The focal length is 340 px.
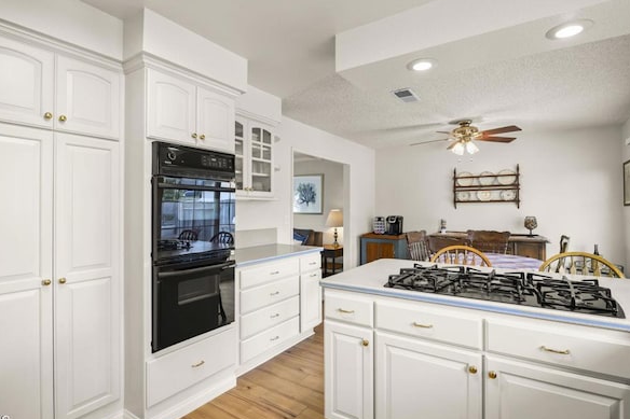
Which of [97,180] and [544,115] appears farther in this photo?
[544,115]

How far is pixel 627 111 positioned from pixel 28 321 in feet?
19.5

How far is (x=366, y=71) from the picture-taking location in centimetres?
221

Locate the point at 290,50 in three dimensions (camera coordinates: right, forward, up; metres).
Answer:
(-0.18, 2.48, 1.17)

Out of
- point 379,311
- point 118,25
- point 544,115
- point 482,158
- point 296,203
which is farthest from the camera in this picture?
point 296,203

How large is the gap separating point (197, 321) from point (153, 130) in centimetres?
125

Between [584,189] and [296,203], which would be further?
[296,203]

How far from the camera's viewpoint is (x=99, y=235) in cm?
197

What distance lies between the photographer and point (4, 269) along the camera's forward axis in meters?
1.61

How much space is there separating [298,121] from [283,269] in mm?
2191

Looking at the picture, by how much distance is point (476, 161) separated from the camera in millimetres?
5616

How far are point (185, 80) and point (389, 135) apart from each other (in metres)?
3.70

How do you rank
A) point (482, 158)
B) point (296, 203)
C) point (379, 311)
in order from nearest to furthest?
point (379, 311) < point (482, 158) < point (296, 203)

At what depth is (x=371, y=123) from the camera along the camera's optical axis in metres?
4.57

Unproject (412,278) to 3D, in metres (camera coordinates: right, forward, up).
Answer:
(0.53, 1.84, -0.38)

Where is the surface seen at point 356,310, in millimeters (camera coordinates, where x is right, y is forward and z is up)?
(219, 1783, -539)

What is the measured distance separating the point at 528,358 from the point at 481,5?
1.70m

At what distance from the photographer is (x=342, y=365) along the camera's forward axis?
181cm

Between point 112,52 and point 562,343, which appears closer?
point 562,343

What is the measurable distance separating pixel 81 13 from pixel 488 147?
5.50 m

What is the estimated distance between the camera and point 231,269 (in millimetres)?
2453

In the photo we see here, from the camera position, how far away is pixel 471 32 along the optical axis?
5.82 feet

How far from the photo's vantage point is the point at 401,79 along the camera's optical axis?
7.67ft
